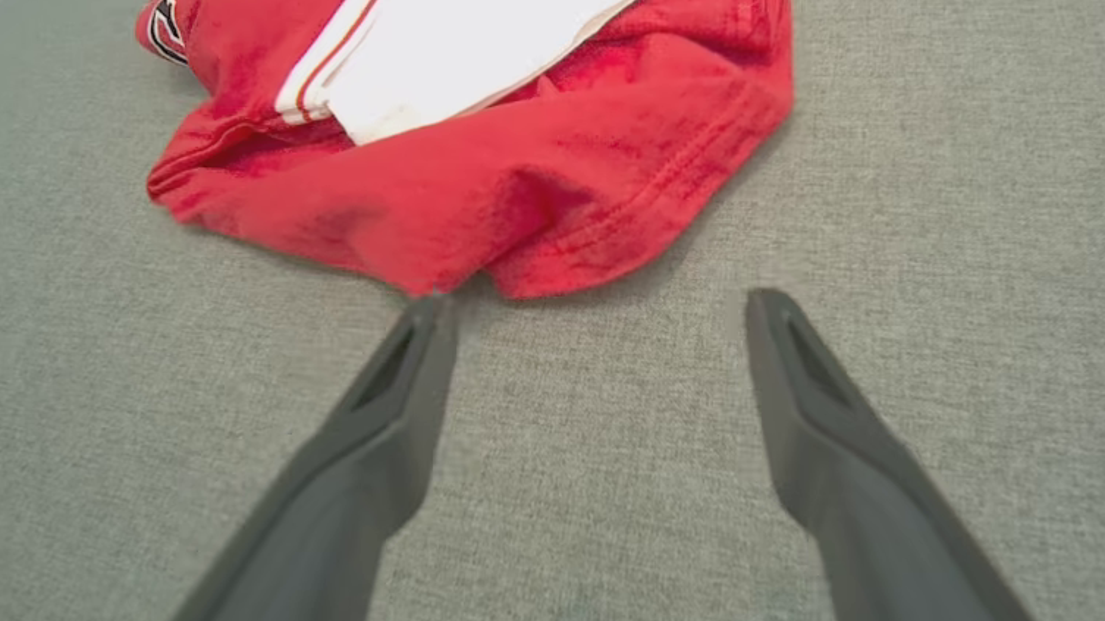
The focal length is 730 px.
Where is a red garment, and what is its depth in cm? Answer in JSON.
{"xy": [545, 190], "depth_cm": 20.3}
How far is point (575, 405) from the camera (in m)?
0.199
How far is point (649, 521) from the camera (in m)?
0.179
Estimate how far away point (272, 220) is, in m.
0.240
